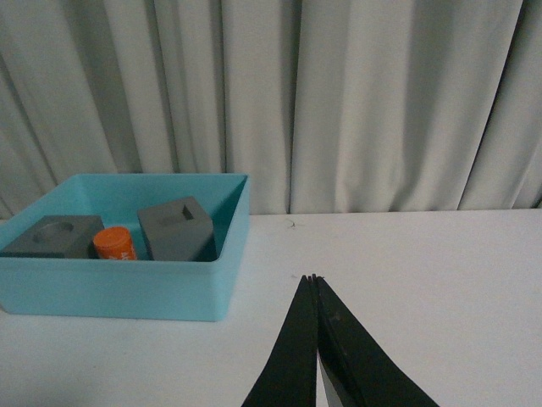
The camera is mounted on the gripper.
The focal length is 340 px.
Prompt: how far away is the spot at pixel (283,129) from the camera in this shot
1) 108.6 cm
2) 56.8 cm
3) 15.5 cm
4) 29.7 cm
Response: 2

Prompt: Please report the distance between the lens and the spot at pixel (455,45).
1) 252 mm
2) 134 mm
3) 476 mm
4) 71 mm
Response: 3

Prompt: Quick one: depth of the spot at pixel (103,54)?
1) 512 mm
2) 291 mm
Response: 1

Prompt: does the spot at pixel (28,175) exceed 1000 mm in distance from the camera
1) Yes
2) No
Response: 2

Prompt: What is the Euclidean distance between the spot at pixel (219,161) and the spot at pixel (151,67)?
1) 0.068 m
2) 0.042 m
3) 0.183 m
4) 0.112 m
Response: 3

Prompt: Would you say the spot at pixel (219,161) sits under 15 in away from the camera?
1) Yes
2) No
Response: 2

